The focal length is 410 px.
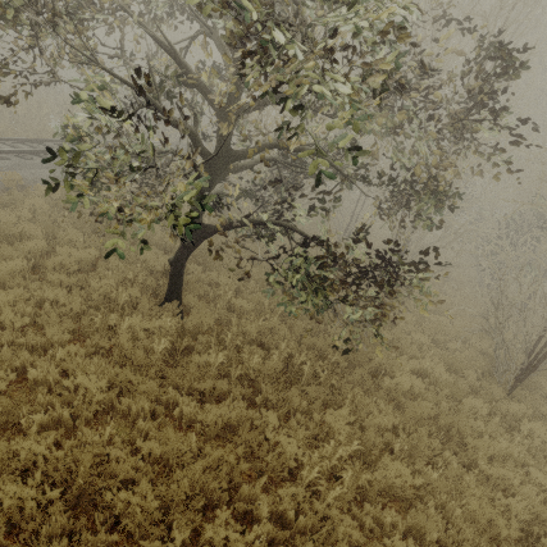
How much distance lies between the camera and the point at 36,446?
4.23 metres

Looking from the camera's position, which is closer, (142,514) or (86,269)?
(142,514)

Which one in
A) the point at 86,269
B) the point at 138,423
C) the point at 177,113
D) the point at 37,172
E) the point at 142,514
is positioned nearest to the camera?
the point at 142,514

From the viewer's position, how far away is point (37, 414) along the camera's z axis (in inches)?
197

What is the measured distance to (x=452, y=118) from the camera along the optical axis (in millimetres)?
7193

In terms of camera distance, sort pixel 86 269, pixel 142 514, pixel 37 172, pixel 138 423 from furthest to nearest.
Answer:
pixel 37 172
pixel 86 269
pixel 138 423
pixel 142 514

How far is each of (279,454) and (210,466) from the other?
3.77ft

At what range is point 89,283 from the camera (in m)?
8.56

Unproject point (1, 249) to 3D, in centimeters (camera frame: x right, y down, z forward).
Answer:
(-585, -48, 863)

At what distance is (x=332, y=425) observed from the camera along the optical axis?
6382 mm

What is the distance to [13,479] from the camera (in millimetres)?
4158

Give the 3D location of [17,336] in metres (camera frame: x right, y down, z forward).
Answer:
(-4.28, 1.07, 6.53)

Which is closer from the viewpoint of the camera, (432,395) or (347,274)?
(347,274)

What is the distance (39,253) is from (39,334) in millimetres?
3510

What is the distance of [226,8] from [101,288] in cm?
590

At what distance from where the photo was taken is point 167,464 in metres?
5.20

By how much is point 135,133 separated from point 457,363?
9.00 meters

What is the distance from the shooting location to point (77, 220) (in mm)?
11402

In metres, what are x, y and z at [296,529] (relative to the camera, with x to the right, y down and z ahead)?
(0.29, 3.21, 4.78)

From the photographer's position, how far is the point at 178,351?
7.30 metres

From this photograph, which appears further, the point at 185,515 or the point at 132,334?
the point at 132,334

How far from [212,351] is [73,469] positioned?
3.25 meters

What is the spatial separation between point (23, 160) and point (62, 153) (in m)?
12.9
